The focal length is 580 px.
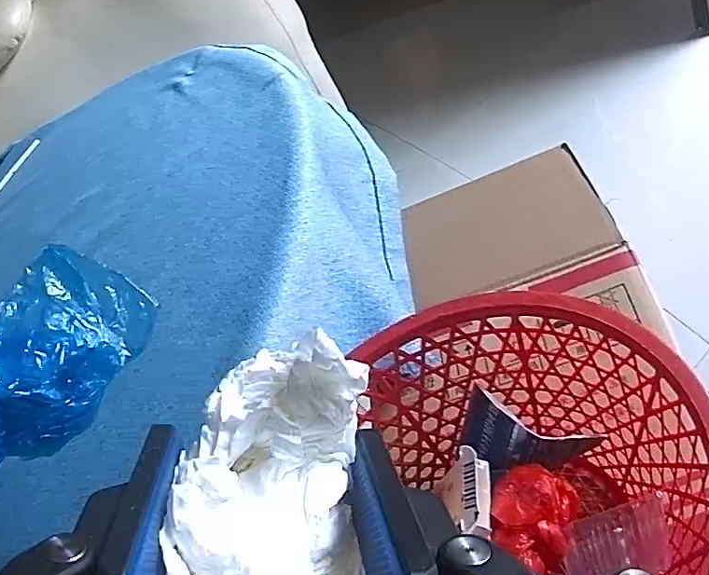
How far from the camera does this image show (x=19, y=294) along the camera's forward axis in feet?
0.62

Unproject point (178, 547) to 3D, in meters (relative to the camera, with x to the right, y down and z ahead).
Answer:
(-0.029, 0.045, 0.089)

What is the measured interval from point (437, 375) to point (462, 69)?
1.32 m

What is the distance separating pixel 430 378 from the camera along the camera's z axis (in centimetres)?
33.1

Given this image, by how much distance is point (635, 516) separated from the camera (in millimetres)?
254

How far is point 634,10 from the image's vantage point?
1.25 meters

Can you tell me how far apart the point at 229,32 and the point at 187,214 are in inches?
24.28

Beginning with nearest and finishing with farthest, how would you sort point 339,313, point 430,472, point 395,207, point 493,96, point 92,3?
point 339,313 → point 430,472 → point 395,207 → point 92,3 → point 493,96

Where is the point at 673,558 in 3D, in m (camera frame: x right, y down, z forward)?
(0.163, 0.130, 0.229)

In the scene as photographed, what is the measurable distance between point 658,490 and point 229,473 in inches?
10.09

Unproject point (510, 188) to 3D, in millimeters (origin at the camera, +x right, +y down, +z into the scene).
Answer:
(144, -89, 506)

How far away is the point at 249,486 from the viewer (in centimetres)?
9.7

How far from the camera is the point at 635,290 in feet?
1.33

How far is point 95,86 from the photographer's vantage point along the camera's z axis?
836 millimetres

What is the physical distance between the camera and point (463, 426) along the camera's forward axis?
1.156 feet

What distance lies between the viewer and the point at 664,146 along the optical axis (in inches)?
38.95

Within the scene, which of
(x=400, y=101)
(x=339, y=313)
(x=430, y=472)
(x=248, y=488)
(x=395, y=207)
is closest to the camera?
(x=248, y=488)

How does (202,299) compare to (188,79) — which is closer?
(202,299)

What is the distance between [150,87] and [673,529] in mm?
687

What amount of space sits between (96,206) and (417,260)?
304mm

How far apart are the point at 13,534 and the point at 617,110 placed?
49.14 inches

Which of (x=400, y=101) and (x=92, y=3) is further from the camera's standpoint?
(x=400, y=101)

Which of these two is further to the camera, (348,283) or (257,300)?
(348,283)
